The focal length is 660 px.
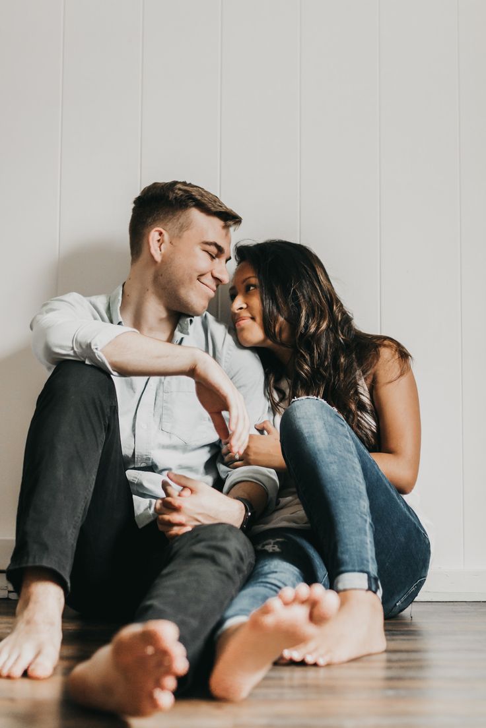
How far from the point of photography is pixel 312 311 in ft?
5.21

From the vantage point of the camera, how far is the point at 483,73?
5.97 ft

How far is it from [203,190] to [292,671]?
1.08 metres

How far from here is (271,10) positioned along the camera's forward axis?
1.80 m

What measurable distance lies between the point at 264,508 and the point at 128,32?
132cm

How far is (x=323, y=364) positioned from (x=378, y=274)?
1.23 ft

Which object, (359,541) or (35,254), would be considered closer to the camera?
(359,541)

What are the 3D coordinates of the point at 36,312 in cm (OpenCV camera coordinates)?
(-55, -14, 176)

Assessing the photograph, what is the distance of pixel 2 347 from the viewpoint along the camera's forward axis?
1.76 meters

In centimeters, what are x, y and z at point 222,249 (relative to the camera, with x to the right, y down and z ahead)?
(-5, -27, 158)

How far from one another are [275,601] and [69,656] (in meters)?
0.44

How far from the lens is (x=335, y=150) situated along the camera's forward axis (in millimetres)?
1794

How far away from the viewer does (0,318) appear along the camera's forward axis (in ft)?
5.78

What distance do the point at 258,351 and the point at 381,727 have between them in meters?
1.04

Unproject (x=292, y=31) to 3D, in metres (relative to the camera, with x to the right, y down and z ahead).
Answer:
(0.14, -0.90, 1.80)

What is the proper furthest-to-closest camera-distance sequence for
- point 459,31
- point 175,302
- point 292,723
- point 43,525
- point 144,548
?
1. point 459,31
2. point 175,302
3. point 144,548
4. point 43,525
5. point 292,723

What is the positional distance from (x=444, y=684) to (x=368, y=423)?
0.68 m

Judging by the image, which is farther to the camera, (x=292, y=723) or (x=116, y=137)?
(x=116, y=137)

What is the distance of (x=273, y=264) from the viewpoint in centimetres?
162

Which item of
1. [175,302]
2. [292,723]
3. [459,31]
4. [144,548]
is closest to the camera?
[292,723]

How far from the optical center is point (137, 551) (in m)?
1.26

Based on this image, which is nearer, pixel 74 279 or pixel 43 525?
pixel 43 525

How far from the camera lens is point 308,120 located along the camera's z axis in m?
1.80
